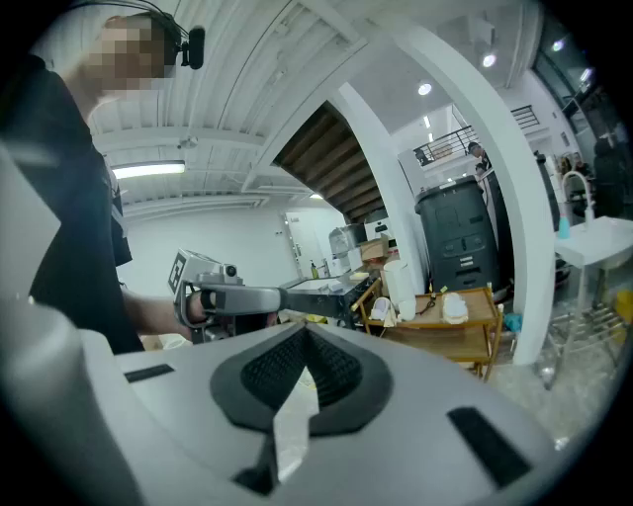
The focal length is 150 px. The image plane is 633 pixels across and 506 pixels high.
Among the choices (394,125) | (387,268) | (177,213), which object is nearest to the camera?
(387,268)

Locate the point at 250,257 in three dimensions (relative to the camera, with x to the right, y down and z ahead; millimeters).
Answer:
(-1277, 107, 3135)

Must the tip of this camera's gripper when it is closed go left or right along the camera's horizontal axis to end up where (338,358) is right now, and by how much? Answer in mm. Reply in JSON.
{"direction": "right", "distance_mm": 24}

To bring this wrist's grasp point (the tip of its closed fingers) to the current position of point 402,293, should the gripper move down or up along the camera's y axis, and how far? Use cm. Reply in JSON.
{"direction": "down", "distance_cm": 16.5}

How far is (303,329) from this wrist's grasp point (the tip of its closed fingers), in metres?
0.007

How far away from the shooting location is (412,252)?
1.130 m

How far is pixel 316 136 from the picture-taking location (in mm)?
1853

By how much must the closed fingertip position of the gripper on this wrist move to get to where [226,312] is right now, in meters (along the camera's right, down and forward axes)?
(-0.080, 0.011, 0.034)

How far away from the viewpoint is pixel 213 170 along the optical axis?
2042 millimetres

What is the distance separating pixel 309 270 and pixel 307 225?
4.181ft

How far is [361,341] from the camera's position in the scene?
0.081 metres

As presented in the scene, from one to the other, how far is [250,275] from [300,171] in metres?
2.297

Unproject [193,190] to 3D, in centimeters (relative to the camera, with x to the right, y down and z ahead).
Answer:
(-225.8, -121.7, 236.0)

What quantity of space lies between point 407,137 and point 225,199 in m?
5.578

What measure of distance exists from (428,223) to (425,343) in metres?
0.907

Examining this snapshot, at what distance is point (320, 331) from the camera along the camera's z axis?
0.313 ft

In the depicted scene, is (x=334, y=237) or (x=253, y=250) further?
(x=253, y=250)

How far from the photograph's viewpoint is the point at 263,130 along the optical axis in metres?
1.701

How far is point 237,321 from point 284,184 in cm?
344.7

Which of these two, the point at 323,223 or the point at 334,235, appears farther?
the point at 323,223

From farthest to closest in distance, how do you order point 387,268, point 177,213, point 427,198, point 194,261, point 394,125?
point 394,125 > point 177,213 > point 427,198 > point 387,268 > point 194,261

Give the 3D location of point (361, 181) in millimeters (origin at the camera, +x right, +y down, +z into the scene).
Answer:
(959, -1314, 2520)

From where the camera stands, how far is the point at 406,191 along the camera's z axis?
154.2cm

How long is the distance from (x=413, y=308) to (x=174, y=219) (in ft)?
12.168

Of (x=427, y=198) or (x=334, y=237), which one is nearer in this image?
(x=427, y=198)

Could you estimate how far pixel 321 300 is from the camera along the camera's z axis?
877mm

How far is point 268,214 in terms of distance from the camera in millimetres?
3625
